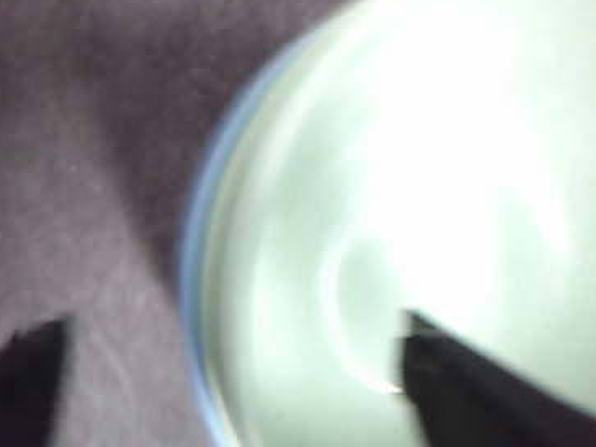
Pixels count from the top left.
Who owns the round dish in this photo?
Can't tell from the photo

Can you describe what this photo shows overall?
A blurry close-up looks down into a pale, shiny round dish, like a bowl, with a bluish outer edge and a bright glare inside. It sits on a dark, greyish-purple surface. Dark gripper fingers show at the bottom, one of them over the dish.

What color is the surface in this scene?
Dark greyish purple

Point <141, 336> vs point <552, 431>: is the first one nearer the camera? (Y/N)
N

